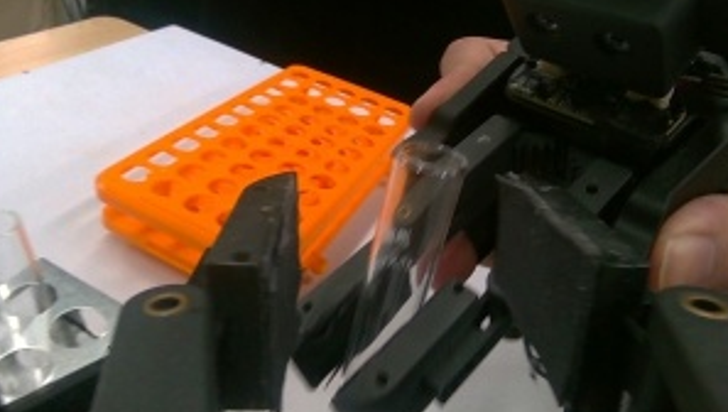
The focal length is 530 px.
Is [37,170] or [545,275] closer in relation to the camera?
[545,275]

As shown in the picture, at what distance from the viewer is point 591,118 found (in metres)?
0.138

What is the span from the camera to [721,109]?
0.134 metres

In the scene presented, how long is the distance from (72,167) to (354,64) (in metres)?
0.910

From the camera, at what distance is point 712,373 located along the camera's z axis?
0.055 m

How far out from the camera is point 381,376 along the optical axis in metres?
0.110

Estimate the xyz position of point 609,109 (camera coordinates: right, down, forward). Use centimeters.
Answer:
(6.3, -2.5, 13.8)

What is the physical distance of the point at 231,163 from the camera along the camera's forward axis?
1.090 feet

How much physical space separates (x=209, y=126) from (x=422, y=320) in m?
0.286

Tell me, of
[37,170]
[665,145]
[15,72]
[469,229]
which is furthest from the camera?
[15,72]

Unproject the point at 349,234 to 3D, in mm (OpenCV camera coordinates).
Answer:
(-11, 20, 379)

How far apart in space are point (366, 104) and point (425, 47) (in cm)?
72.4

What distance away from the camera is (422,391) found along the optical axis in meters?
0.113

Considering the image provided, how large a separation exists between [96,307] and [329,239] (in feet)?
0.543

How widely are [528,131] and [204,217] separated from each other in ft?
0.623

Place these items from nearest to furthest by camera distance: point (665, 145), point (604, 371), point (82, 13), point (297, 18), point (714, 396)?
1. point (714, 396)
2. point (604, 371)
3. point (665, 145)
4. point (297, 18)
5. point (82, 13)

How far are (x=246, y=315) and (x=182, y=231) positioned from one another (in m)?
0.220

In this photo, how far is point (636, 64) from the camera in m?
0.122

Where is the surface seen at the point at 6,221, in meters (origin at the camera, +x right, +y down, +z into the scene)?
(-0.118, 0.005, 0.169)

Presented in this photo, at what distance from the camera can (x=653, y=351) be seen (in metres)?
0.065

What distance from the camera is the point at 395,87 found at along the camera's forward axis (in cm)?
118.0

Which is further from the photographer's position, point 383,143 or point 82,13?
point 82,13
